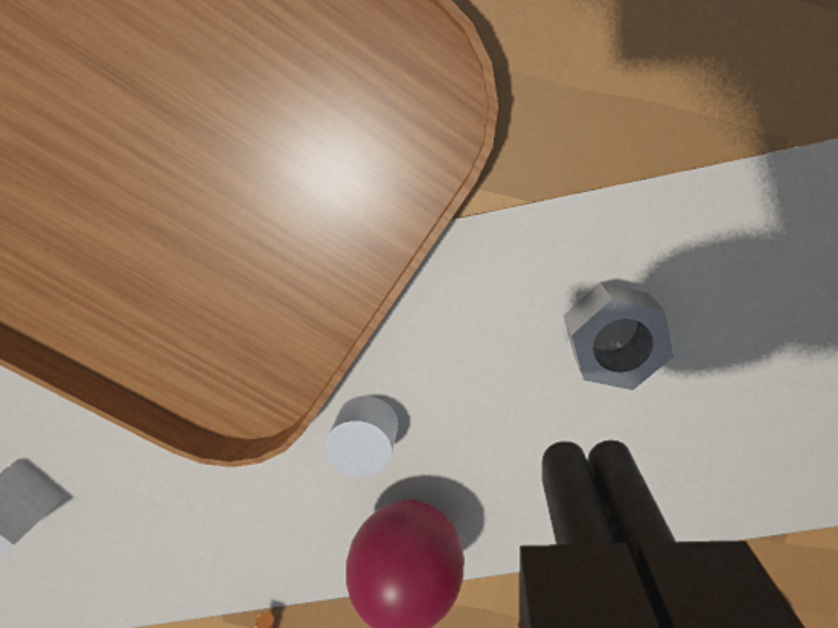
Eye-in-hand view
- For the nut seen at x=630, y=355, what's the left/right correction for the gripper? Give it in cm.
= 3.8 to the right
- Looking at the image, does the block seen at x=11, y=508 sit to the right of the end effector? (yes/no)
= no
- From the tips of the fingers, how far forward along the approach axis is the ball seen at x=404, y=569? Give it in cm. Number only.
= 4.0
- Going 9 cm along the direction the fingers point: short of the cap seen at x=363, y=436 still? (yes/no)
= no
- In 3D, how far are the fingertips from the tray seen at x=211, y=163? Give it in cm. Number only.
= 18.0
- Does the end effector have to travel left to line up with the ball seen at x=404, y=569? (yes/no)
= yes
